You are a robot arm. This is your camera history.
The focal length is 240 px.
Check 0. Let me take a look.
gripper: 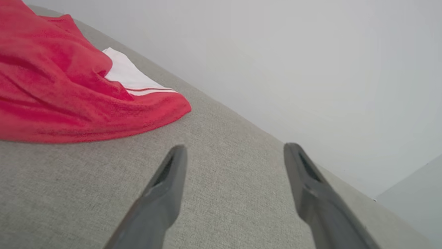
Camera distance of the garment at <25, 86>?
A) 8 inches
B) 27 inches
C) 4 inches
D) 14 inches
A) 8 inches
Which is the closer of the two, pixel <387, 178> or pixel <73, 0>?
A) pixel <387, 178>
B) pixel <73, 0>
B) pixel <73, 0>
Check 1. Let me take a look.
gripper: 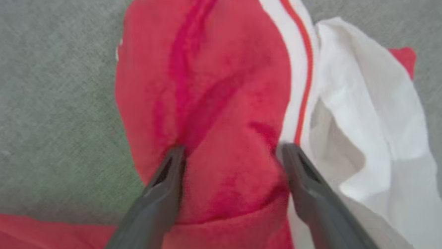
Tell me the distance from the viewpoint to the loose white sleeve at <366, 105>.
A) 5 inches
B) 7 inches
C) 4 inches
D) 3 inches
A) 5 inches
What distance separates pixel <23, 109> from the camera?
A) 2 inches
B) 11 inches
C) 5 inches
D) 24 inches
C) 5 inches
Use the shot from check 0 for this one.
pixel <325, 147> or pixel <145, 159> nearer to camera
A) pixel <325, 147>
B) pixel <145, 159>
B) pixel <145, 159>
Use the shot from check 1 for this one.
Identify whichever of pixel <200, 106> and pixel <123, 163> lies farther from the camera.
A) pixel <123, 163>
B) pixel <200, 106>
A) pixel <123, 163>
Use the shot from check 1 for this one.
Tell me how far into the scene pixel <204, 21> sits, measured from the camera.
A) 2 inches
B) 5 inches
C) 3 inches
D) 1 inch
B) 5 inches
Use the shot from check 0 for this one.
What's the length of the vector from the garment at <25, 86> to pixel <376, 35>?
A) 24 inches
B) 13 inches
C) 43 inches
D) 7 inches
A) 24 inches
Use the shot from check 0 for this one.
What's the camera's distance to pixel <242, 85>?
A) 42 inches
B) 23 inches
B) 23 inches
